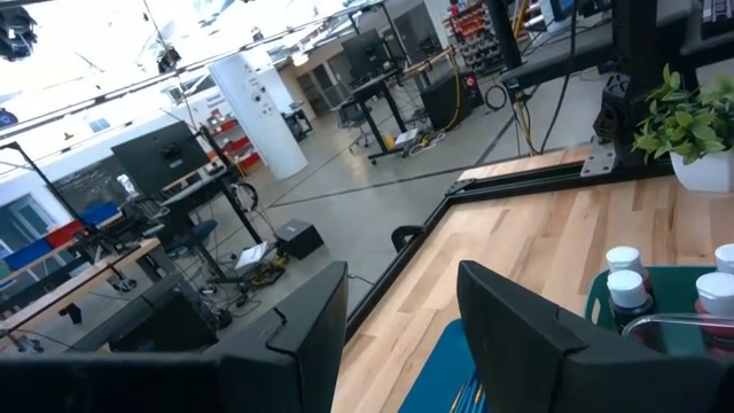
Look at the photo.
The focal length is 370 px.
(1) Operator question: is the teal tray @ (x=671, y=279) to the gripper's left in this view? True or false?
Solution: False.
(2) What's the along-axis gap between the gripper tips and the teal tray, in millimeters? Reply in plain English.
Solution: Ignoring sideways offset, the teal tray is ahead of the fingertips along the tool axis by 223 millimetres.
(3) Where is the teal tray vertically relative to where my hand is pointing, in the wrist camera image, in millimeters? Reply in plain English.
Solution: The up/down move of the end effector in its own frame that lines it up with the teal tray is 133 millimetres down.
